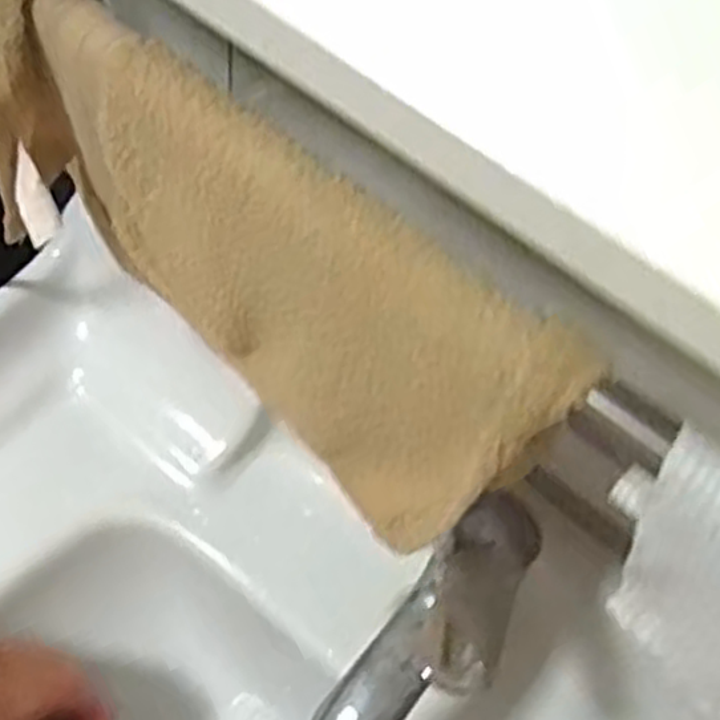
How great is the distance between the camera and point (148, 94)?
0.357 meters

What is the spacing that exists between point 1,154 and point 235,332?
128 millimetres

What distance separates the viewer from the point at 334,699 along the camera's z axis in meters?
0.452

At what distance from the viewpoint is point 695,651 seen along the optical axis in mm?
340

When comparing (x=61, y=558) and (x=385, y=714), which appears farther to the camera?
(x=61, y=558)

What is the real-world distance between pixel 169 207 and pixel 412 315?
0.398 ft

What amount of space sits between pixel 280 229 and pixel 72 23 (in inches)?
4.48

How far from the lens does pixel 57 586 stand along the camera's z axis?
59.5 cm

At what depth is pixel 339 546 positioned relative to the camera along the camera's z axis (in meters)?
0.635

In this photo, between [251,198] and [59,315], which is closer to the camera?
[251,198]

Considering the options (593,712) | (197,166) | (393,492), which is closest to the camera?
(197,166)

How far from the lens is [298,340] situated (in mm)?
386

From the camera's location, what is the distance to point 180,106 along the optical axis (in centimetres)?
35.0

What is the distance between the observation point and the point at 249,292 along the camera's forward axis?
1.297 feet

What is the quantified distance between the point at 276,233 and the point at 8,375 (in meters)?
0.337

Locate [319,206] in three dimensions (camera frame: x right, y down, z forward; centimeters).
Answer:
(-1.5, -5.1, 33.4)

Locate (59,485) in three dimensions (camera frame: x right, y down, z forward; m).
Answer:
(-0.202, 0.083, 0.614)

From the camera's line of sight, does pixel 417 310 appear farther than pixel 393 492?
No

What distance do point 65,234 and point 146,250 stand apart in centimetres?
22.6

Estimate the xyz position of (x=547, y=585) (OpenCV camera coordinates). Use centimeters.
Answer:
(10.7, 13.1, 56.0)

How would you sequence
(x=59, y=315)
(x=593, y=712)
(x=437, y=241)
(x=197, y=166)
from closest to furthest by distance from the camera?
(x=437, y=241) < (x=197, y=166) < (x=593, y=712) < (x=59, y=315)

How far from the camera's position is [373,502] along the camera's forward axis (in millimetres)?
438

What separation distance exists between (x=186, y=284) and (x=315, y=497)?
0.244m
